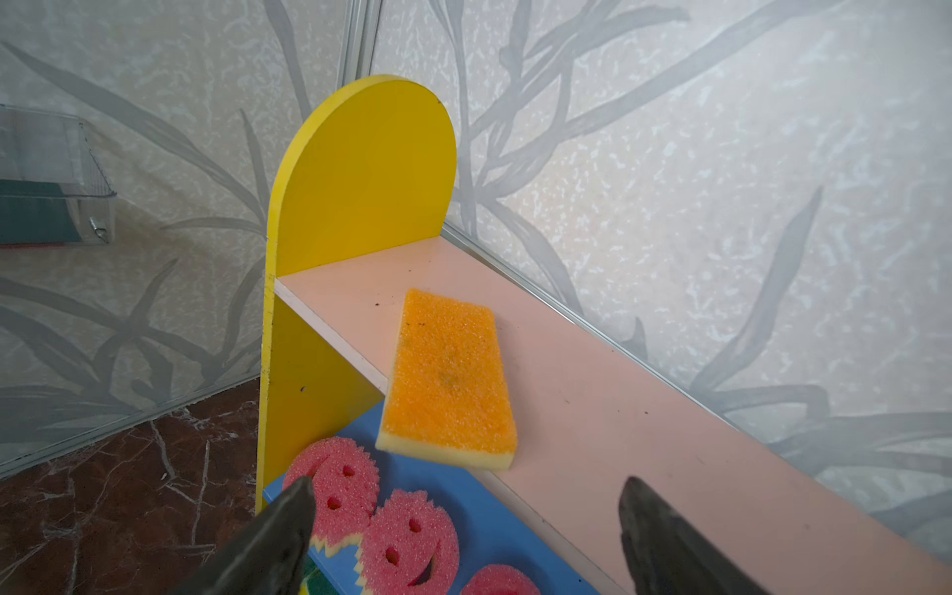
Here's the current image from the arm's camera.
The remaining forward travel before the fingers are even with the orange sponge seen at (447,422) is 63mm.
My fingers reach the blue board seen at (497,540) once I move 45mm right, 343mm down and 180mm forward.
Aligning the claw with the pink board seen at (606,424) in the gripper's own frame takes 103mm right and 92mm down.
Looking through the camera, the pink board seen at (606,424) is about 236mm away.
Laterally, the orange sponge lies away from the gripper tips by 6mm left.
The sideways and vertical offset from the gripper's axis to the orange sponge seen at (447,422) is 6mm left and 40mm down.
